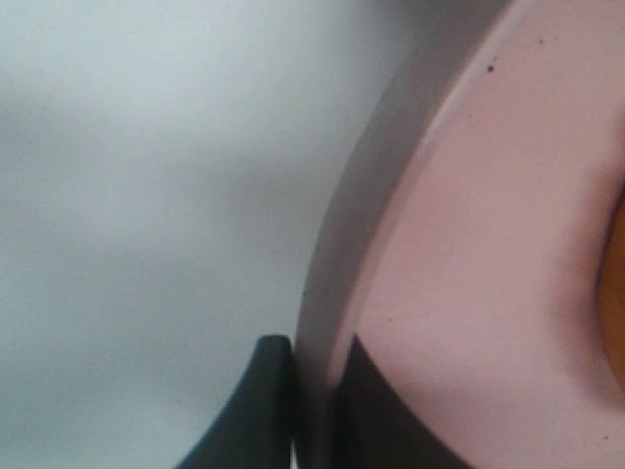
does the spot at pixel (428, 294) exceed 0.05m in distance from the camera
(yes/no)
Yes.
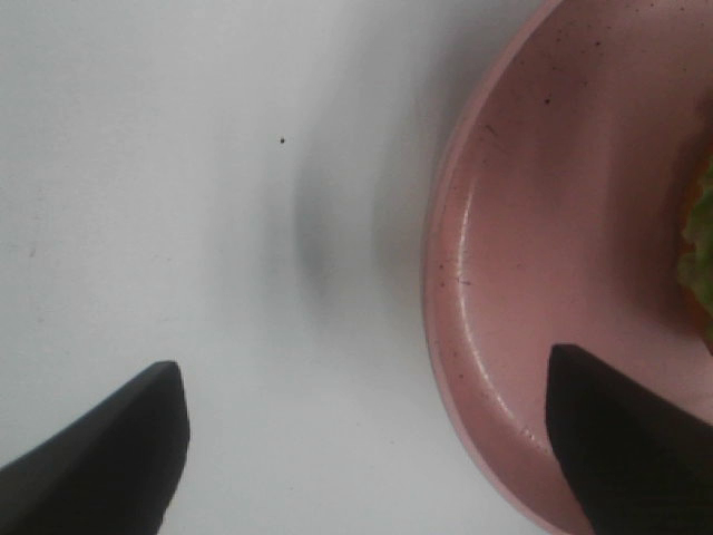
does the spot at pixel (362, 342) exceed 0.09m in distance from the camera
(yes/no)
Yes.
